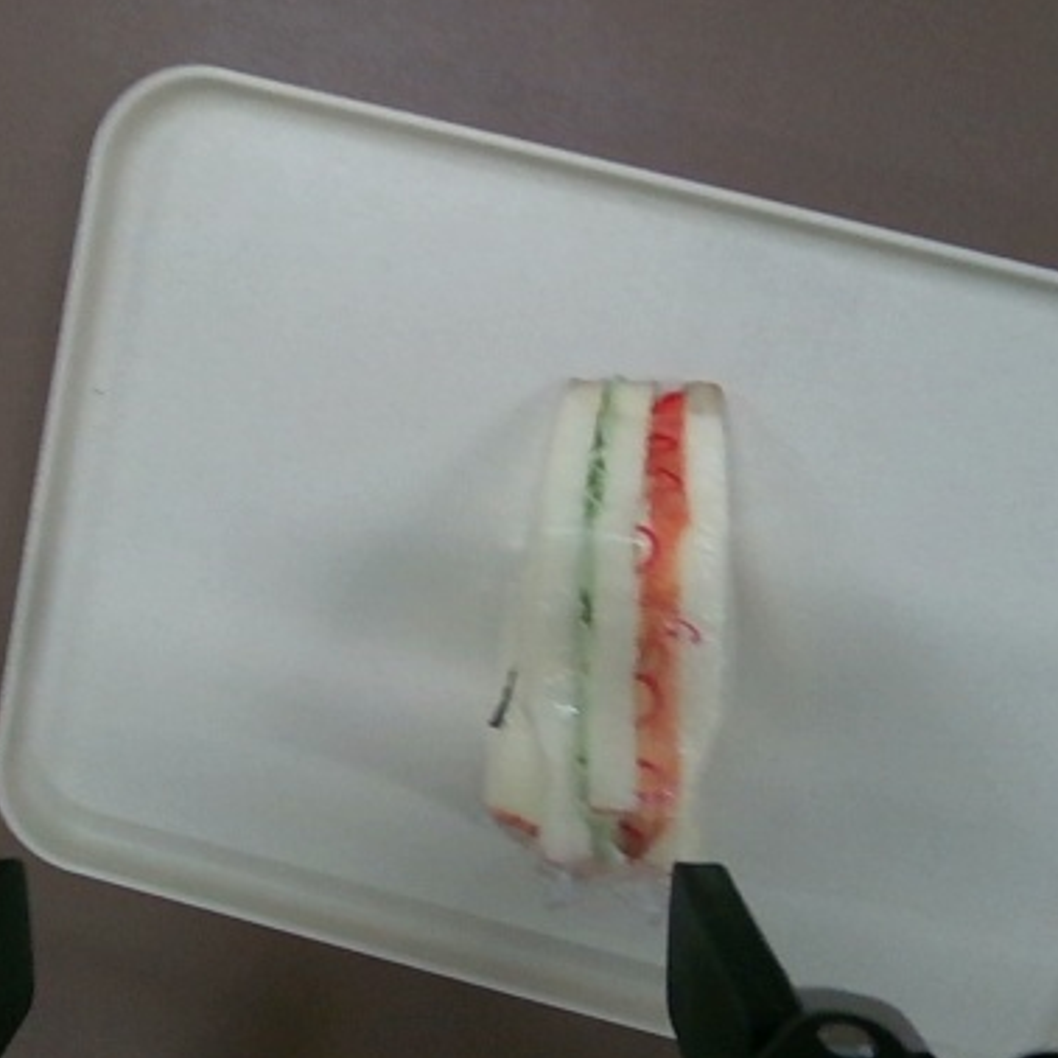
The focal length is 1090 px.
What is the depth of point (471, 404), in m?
0.338
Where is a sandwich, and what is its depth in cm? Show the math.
Pixel: (622, 631)
Opposite edges: (576, 874), (665, 384)
Apparent size = sqrt((665 - 576)^2 + (874 - 384)^2) = 498 px
Physical size: about 13.5 cm
Depth = focal length * physical size / apparent size = 1090 * 13.5 / 498 = 29.5 cm
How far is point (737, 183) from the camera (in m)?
0.318
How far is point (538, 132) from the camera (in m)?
0.321
